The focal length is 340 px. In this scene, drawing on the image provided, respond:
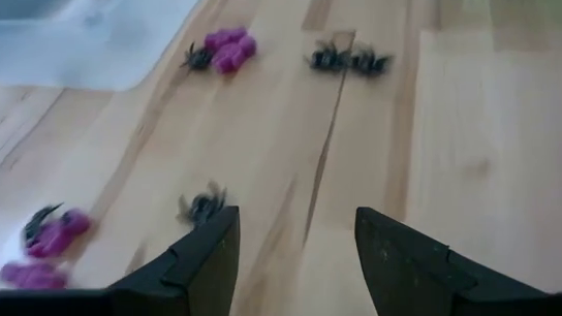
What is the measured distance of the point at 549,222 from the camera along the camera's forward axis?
14.7cm

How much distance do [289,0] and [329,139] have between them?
0.16m

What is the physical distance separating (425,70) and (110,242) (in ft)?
0.70

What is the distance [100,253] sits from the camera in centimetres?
17.6

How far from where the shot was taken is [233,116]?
0.22 m

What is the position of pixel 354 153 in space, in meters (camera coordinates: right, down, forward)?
(0.040, -0.002, 0.185)

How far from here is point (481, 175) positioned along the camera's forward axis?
0.17 metres

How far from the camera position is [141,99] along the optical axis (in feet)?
0.81

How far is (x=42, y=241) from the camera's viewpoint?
175mm

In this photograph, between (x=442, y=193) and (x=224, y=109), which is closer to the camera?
(x=442, y=193)

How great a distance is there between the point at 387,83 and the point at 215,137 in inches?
4.46

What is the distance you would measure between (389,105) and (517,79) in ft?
0.24

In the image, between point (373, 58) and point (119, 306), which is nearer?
point (119, 306)

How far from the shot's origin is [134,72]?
251 millimetres

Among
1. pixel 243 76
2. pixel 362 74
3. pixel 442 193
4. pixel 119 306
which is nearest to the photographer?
pixel 119 306

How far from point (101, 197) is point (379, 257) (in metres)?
0.17

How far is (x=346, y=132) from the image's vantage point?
0.20 meters

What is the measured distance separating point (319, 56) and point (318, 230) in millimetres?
127

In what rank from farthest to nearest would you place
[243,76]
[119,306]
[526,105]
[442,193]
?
[243,76] > [526,105] > [442,193] > [119,306]

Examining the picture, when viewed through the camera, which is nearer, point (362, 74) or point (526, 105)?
point (526, 105)

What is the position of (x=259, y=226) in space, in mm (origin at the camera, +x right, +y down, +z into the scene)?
(-11, 35, 169)

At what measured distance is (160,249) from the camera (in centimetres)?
17.1

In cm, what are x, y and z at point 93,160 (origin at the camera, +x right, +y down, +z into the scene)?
(-12.6, 0.2, 21.8)
